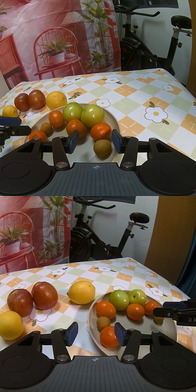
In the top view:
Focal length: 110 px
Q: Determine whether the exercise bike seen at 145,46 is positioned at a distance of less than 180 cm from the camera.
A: Yes.
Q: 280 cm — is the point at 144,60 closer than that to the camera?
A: Yes.
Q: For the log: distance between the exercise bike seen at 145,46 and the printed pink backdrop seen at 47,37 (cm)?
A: 94.2
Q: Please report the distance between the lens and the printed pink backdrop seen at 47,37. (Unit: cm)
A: 79.1
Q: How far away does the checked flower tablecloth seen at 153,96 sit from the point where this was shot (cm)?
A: 28.6
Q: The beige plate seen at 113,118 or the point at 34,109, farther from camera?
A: point at 34,109
